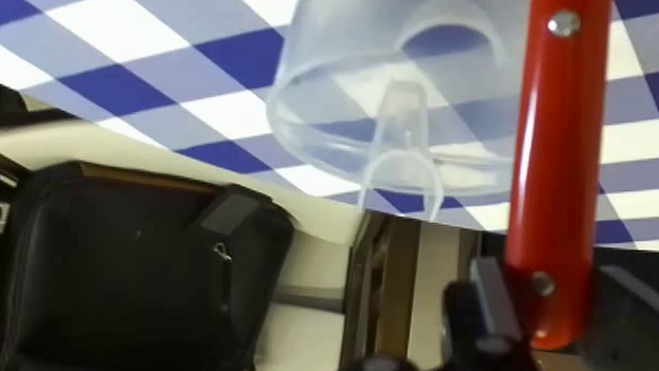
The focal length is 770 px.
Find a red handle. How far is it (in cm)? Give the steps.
Pixel: (556, 175)
Edge pixels: (518, 122), (599, 130)
Size in pixels = √((599 − 518)² + (130 − 122)²) = 81 px
True size ≈ 1.6 cm
Distance from the camera = focal length × true size / size in pixels = 770 × 1.6 / 81 = 15.2 cm
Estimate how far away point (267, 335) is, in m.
1.321
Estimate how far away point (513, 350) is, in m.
0.125
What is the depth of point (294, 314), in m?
1.333
